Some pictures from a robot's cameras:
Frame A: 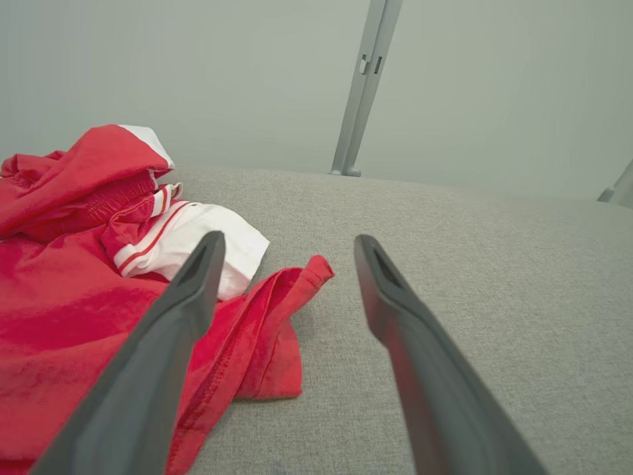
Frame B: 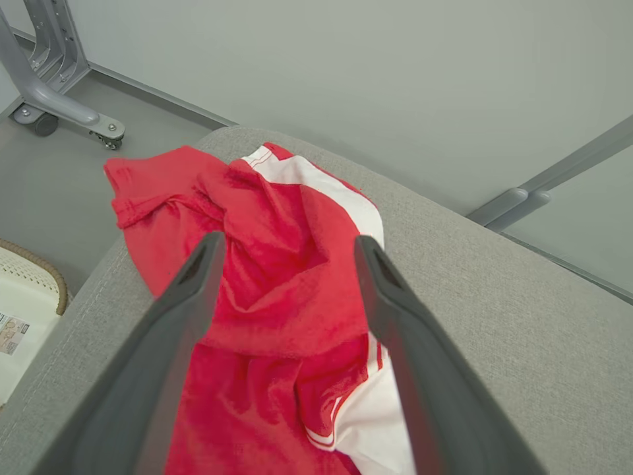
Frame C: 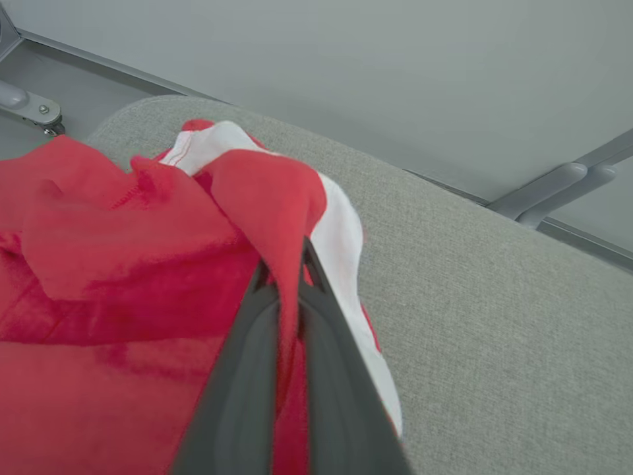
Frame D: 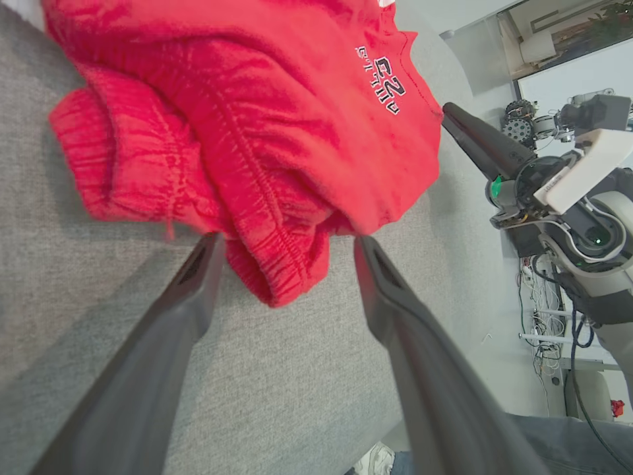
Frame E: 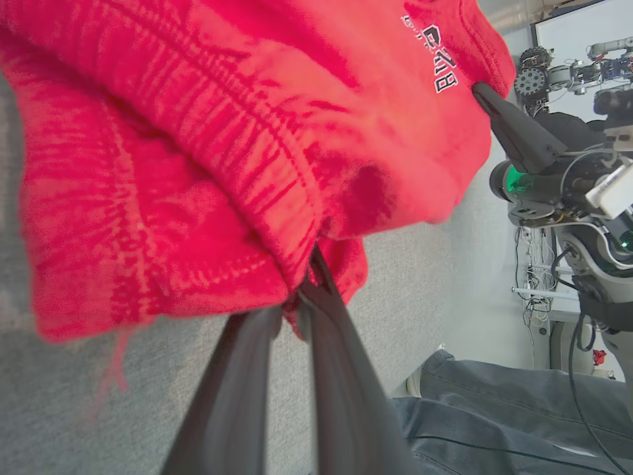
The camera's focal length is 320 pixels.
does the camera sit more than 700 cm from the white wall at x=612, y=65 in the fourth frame no
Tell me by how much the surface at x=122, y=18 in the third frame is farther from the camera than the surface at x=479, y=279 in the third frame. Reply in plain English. Estimated 20.4 cm.
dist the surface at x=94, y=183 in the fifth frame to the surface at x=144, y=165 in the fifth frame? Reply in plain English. I get 1.3 cm.
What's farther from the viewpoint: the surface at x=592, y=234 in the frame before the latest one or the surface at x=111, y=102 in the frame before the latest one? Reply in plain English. It would be the surface at x=592, y=234 in the frame before the latest one.
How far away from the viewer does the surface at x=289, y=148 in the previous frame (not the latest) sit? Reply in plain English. Around 10.0 cm.
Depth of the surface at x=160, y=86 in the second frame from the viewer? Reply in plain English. About 60.5 cm from the camera.
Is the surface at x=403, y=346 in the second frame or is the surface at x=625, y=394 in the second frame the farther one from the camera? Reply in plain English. The surface at x=625, y=394 in the second frame is further.
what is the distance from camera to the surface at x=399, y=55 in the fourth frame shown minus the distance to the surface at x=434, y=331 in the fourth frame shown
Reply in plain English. It's 20.4 cm farther away.
